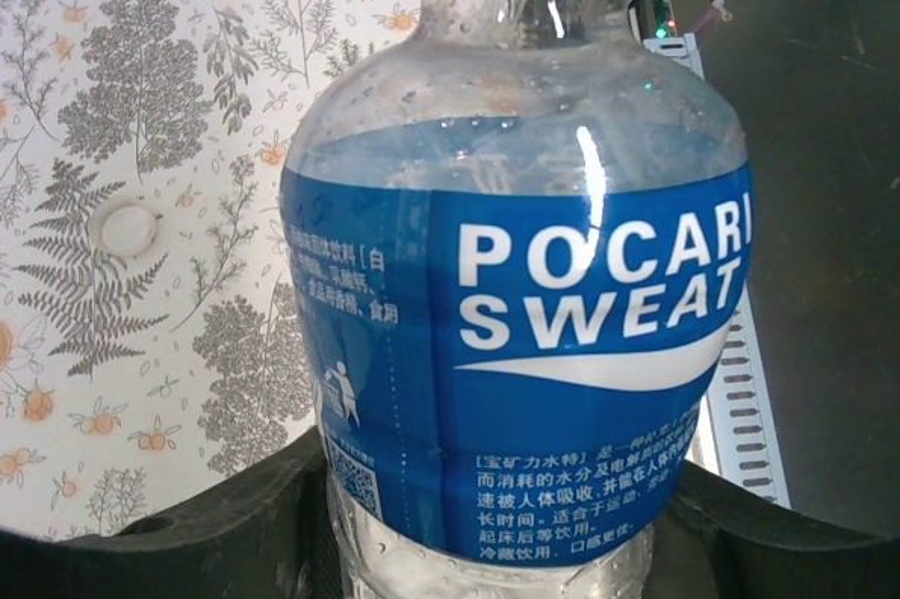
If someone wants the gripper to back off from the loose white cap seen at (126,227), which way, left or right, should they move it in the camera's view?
Right.
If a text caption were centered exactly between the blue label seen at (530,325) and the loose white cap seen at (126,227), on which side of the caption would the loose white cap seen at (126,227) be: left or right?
Left.
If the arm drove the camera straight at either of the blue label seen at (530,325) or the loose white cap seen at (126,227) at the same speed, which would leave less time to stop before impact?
The blue label.
